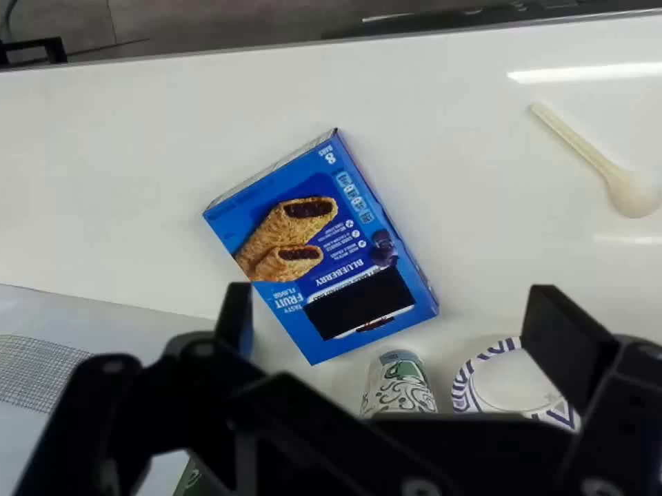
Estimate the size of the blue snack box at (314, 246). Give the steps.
True size ≈ 20.1 cm
Endpoints: (267, 168), (372, 341)
Size in the image = √((372 − 267)² + (341 − 168)²) = 202 px
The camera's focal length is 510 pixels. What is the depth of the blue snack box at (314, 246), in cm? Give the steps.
Depth = focal length × true size ÷ size in the image = 510 × 20.1 ÷ 202 = 50.7 cm
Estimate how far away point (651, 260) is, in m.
0.466
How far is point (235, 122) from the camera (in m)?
0.472
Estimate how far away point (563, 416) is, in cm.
53.0
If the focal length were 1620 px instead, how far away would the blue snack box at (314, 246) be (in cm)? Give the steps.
Depth = focal length × true size ÷ size in the image = 1620 × 20.1 ÷ 202 = 161.2 cm
